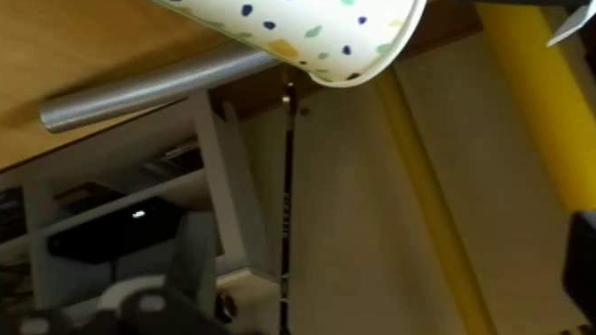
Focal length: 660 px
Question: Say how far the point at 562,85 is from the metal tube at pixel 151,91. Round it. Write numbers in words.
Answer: Forty-eight centimetres.

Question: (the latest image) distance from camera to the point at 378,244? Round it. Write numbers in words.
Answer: One hundred eighty-eight centimetres.

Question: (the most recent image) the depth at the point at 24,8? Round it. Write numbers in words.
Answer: Thirty-two centimetres.

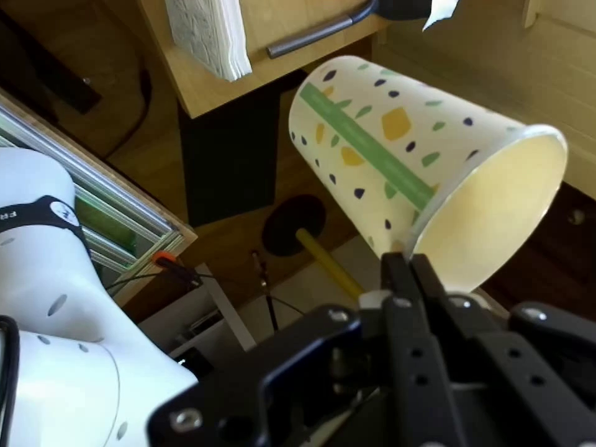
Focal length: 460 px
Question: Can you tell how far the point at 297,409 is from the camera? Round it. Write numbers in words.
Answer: Eleven centimetres.

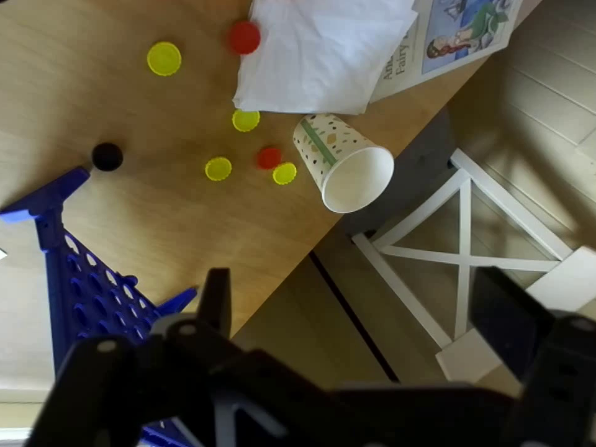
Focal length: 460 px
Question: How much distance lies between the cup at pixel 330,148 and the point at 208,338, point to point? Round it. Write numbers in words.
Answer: Forty centimetres.

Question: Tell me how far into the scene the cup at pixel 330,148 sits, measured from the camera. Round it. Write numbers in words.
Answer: Forty-nine centimetres.

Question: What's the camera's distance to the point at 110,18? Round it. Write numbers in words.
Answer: Thirty-nine centimetres.

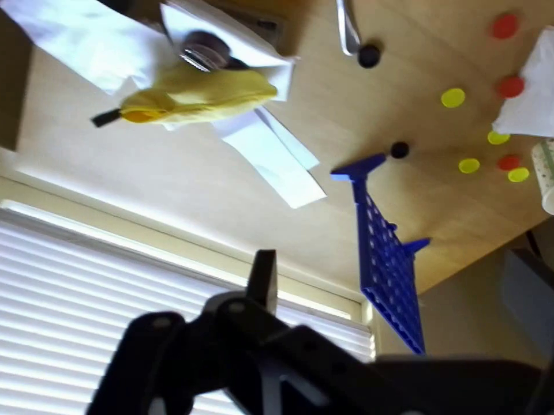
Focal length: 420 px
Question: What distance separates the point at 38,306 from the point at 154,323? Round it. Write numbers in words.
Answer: Seventy-seven centimetres.

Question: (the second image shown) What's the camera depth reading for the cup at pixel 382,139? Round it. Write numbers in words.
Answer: Eighteen centimetres.

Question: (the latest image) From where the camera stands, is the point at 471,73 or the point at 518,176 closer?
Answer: The point at 471,73.

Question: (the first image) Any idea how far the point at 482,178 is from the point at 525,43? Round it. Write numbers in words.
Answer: One hundred twenty-seven centimetres.

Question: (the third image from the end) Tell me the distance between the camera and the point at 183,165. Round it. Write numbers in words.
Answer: One hundred sixty-nine centimetres.

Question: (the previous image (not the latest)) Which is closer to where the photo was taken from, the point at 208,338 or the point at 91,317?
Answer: The point at 208,338.

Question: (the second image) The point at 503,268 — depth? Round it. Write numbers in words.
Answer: One hundred ninety-five centimetres.

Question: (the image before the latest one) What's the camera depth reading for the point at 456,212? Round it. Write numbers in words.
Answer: One hundred twenty-one centimetres.

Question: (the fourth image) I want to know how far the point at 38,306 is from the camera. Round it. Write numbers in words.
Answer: Seventy-six centimetres.

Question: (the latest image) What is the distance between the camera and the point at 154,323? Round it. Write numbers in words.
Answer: Eleven centimetres.

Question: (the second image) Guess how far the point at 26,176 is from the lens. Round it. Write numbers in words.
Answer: Fifty-six centimetres.

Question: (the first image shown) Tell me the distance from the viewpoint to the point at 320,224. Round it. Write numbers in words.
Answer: One hundred ninety-three centimetres.

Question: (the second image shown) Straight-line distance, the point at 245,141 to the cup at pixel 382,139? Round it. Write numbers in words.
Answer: One hundred sixty-five centimetres.

